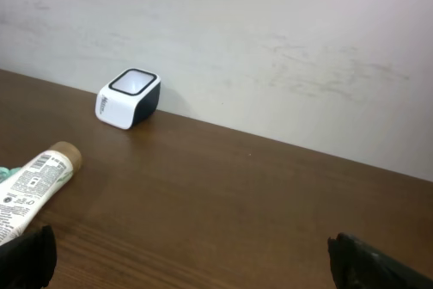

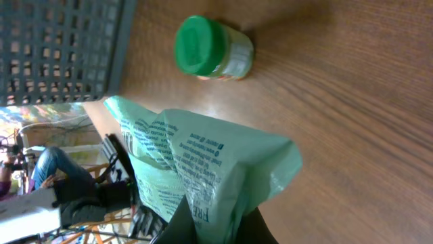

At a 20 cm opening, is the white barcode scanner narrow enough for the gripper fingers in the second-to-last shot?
Yes
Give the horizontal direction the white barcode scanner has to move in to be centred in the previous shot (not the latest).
right
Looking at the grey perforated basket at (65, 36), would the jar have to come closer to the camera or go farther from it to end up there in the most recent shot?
farther
